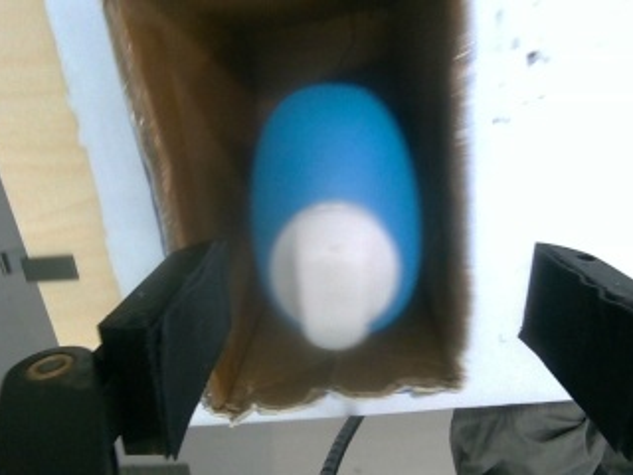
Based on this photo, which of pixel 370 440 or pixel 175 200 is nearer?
pixel 175 200

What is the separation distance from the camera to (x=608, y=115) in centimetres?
26.9

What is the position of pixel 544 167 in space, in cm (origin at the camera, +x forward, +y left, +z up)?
(28.2, -15.4, 4.7)

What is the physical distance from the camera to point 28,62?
0.304 meters

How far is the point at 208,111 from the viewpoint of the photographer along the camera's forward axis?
0.186 m

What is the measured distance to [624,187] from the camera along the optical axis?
0.922 ft

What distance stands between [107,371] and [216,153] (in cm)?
13.5

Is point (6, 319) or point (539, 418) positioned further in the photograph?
point (6, 319)

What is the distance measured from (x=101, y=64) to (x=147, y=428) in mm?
291

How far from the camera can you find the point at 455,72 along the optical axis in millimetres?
121

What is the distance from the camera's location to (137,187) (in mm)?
316

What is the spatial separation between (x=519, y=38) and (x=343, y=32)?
0.109m

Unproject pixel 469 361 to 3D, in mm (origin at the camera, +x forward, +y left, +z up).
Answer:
(329, -119, -96)

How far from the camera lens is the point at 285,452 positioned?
3.850 ft

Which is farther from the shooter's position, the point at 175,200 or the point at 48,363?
the point at 175,200

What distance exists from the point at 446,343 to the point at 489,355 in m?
0.197

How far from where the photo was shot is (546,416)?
0.438 metres
